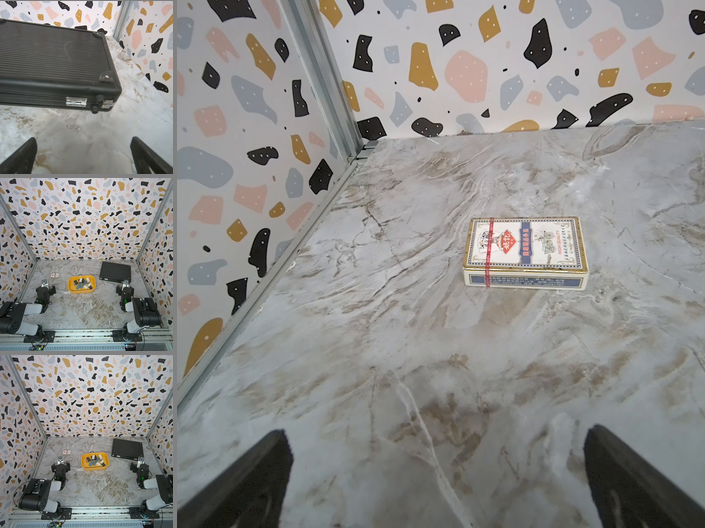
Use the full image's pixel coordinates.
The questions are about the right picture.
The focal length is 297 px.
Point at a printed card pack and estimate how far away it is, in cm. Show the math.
Position in the image: (526, 251)
Edges: (466, 250), (584, 254)
Apparent size = sqrt((584 - 466)**2 + (254 - 250)**2) = 118 px
Physical size ~ 8.6 cm
Distance = focal length * physical size / apparent size = 297 * 8.6 / 118 = 21.6 cm
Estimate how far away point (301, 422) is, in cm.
18.9
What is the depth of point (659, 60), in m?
0.341
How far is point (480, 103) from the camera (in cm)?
41.7
